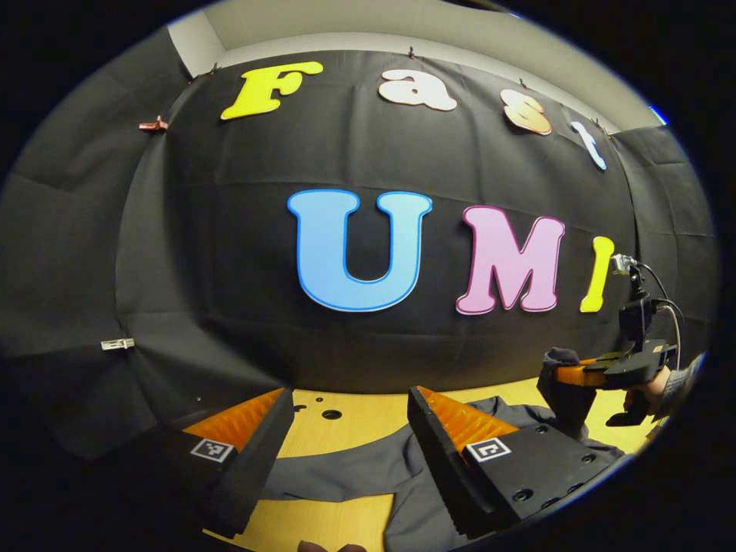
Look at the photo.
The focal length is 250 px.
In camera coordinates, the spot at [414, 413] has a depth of 119 millimetres.
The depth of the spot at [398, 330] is 615 millimetres.
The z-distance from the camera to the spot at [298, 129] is 514 millimetres.
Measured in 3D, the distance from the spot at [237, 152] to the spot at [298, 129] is 177 millimetres.
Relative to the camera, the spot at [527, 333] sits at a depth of 638 millimetres.
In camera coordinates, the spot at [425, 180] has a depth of 557 millimetres.
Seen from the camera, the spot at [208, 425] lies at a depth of 75 millimetres.
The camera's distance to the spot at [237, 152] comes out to 508 millimetres.
